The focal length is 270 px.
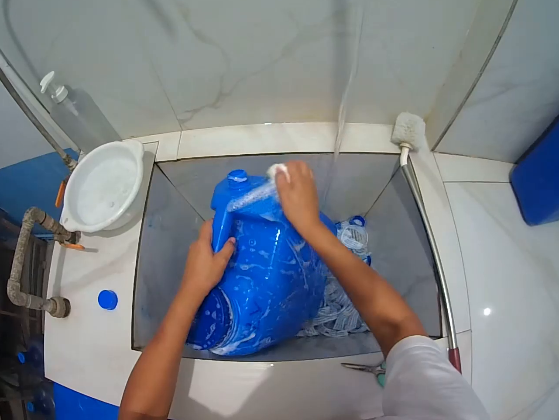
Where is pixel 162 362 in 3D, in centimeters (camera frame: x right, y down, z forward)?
(-15.2, 20.1, 28.8)

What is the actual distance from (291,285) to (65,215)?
489 millimetres

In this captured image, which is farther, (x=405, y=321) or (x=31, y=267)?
(x=31, y=267)

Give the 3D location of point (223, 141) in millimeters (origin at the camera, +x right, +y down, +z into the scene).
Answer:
(-126, -154, 585)

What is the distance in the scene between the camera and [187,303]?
1.153 ft

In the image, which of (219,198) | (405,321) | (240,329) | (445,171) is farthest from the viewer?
(445,171)

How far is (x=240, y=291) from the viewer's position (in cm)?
42.3

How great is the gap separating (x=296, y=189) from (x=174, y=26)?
35.2 cm

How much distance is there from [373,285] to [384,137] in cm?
37.7

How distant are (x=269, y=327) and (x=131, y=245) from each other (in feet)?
1.051

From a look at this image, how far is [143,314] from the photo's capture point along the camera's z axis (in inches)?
18.57

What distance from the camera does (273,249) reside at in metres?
0.461

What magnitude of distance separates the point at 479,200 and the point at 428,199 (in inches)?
5.94

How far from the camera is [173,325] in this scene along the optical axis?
32.7 cm

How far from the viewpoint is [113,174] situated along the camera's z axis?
0.483 metres

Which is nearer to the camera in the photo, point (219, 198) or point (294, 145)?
point (219, 198)

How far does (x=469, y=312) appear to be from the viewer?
41.5cm

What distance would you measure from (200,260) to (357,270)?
23.3 cm

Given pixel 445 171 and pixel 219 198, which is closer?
pixel 219 198

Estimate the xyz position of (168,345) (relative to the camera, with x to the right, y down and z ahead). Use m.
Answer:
(-0.147, 0.181, 0.305)

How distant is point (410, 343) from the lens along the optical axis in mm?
255

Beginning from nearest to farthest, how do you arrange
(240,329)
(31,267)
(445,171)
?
1. (240,329)
2. (445,171)
3. (31,267)

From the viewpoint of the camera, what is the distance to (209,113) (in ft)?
1.863
